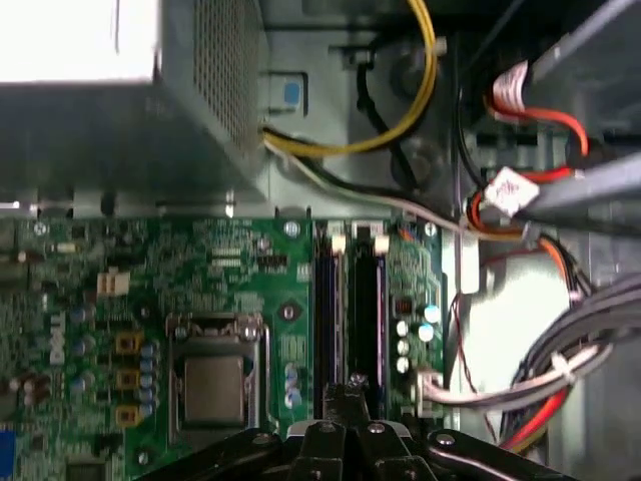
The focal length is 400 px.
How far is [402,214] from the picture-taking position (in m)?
0.209

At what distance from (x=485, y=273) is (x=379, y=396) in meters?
0.093

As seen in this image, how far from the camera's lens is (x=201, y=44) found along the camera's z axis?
0.094 meters

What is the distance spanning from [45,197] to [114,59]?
168 millimetres

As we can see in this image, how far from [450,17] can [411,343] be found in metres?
0.173

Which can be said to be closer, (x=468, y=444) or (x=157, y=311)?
(x=468, y=444)

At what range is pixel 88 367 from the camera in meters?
0.206

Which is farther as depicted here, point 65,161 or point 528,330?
point 528,330

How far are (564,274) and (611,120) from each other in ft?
0.278

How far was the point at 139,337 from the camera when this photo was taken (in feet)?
0.666

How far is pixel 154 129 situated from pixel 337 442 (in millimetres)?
88

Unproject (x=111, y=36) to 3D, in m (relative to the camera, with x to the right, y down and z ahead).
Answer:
(-0.036, -0.037, 0.068)

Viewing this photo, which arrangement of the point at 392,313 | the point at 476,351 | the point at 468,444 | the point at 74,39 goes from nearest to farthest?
the point at 74,39
the point at 468,444
the point at 392,313
the point at 476,351

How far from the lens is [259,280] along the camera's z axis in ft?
0.684

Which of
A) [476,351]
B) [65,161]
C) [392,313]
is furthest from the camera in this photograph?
[476,351]

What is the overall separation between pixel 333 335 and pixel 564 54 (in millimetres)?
152

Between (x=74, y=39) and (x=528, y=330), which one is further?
(x=528, y=330)

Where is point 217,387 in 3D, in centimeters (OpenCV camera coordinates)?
(-5.1, 7.1, 20.0)

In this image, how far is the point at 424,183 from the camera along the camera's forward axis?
22.1 cm

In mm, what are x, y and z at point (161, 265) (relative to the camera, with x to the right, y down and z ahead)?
(-83, 10, 209)

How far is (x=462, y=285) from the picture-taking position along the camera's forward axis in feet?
0.698

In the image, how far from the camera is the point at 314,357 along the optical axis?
0.673 feet

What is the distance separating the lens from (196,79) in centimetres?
9.0
